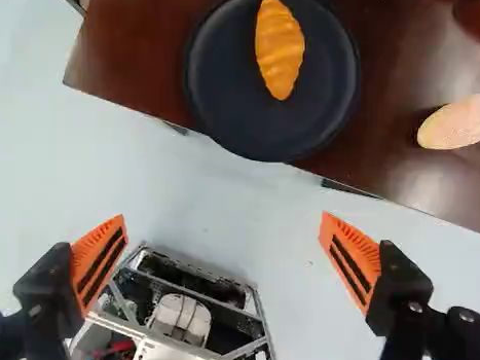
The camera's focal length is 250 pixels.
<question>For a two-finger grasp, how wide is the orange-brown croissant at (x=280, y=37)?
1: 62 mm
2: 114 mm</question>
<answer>1</answer>
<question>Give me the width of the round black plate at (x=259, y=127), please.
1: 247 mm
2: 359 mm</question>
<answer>1</answer>
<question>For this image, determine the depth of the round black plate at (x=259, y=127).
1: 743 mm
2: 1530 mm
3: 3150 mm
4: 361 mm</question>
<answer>4</answer>
